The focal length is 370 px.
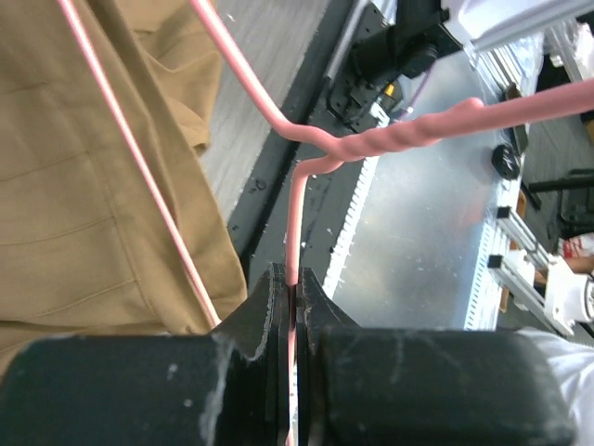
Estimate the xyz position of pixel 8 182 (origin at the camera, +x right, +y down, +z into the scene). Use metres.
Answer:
(-0.189, -0.028, 0.236)

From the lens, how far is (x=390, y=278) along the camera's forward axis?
537 millimetres

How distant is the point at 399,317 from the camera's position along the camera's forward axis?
0.547 meters

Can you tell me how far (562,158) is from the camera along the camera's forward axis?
3.849m

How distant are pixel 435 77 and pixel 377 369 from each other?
2.351 ft

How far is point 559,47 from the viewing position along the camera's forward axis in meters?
1.103

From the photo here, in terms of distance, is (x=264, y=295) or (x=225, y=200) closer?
(x=264, y=295)

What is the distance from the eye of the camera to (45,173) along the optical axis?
0.247 meters

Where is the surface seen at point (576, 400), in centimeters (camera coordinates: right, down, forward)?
(56.7, 35.6, 73.4)

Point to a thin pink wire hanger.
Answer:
(390, 139)

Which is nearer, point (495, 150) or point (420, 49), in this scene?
point (420, 49)

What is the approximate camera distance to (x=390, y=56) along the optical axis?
1.480ft

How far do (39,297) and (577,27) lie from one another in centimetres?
154.3

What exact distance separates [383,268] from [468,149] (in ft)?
1.146

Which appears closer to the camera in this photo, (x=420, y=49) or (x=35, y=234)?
(x=35, y=234)

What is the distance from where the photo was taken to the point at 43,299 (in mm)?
237

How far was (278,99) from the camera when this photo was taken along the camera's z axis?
42.6 centimetres

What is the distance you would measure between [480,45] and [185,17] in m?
0.656
